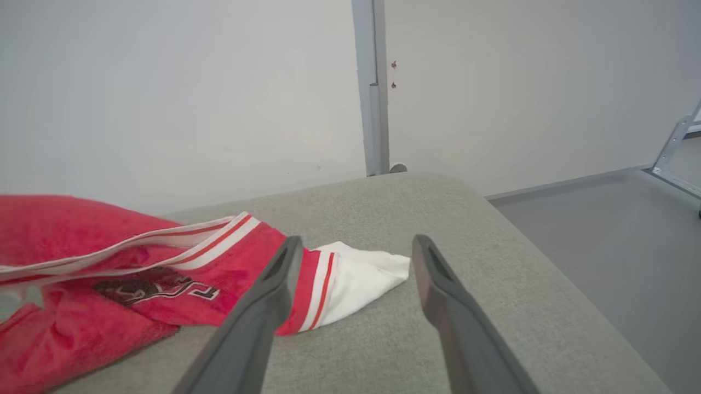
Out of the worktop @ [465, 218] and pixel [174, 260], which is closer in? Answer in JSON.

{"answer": "pixel [174, 260]"}

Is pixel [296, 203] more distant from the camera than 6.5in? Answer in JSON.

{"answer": true}

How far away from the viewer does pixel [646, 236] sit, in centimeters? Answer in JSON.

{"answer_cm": 79.6}

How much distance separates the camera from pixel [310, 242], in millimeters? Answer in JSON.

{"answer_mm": 310}

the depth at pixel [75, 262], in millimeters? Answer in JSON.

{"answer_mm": 163}

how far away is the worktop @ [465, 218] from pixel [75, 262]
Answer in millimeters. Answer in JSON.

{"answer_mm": 364}

